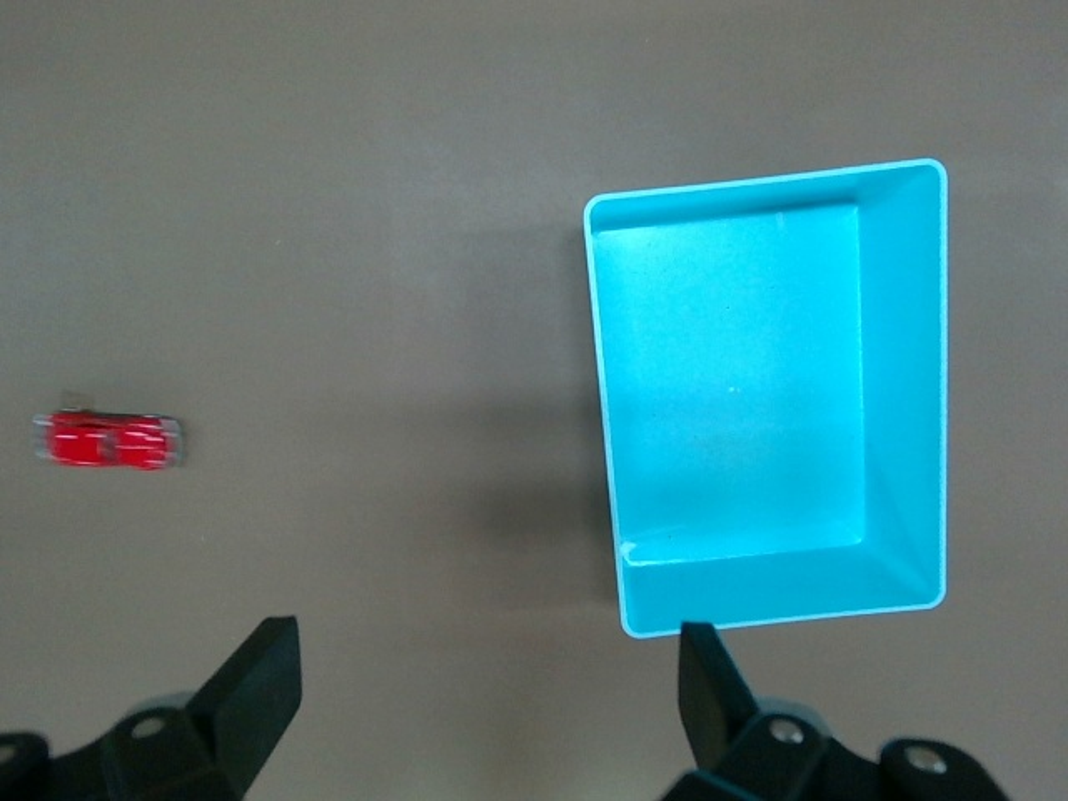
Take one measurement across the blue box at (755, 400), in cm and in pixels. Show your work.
Real span ~ 25.4 cm
Endpoints: (602, 415), (944, 383)
Apparent span = sqrt((944 - 602)**2 + (415 - 383)**2) = 343 px
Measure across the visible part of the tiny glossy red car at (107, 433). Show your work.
Real span ~ 4.4 cm
Endpoints: (106, 465), (109, 414)
Apparent span = sqrt((109 - 106)**2 + (465 - 414)**2) = 51 px
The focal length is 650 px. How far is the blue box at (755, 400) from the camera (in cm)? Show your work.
Distance from the camera = focal length * real span / apparent span = 650 * 25.4 / 343 = 48.1 cm
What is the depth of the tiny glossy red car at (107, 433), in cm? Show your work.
Distance from the camera = focal length * real span / apparent span = 650 * 4.4 / 51 = 56.1 cm
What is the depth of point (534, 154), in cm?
51.6
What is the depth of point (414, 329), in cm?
54.1
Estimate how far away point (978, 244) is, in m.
0.52
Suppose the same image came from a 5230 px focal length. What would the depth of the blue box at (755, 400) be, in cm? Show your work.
Distance from the camera = focal length * real span / apparent span = 5230 * 25.4 / 343 = 387.3 cm
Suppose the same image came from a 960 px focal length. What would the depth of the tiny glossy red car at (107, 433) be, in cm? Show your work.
Distance from the camera = focal length * real span / apparent span = 960 * 4.4 / 51 = 82.8 cm
